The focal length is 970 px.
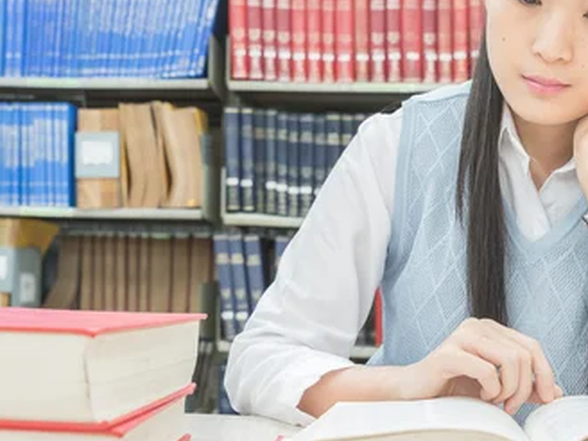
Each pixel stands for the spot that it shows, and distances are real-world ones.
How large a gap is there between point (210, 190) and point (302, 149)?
0.29 metres

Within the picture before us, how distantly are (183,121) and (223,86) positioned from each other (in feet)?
0.65

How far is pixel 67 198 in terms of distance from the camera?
2.75m

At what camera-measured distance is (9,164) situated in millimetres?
2781

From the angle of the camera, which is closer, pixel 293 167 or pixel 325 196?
pixel 325 196

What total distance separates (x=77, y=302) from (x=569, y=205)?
203 cm

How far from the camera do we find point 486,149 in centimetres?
119

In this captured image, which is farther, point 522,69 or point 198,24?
point 198,24

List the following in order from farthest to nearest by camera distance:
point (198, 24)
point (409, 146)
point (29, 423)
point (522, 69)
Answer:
1. point (198, 24)
2. point (409, 146)
3. point (522, 69)
4. point (29, 423)

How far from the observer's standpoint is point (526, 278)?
118 cm

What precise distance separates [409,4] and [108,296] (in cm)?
123

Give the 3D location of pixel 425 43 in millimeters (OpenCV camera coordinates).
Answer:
(369, -495, 2674)

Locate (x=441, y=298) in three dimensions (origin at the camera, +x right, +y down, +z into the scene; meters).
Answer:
(0.19, 0.10, 1.21)

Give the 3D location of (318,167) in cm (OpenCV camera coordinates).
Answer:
(7, -15, 273)

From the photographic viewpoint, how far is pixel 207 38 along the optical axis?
269cm

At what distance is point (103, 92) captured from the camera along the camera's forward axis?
9.64 feet

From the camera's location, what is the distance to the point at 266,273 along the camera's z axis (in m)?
2.77

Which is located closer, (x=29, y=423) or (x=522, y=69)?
(x=29, y=423)

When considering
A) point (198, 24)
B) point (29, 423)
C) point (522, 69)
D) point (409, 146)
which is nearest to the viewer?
point (29, 423)

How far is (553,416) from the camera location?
719 millimetres

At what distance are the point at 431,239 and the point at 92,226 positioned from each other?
2.03 metres

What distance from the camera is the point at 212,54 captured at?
8.95 feet

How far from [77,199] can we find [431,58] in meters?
1.07
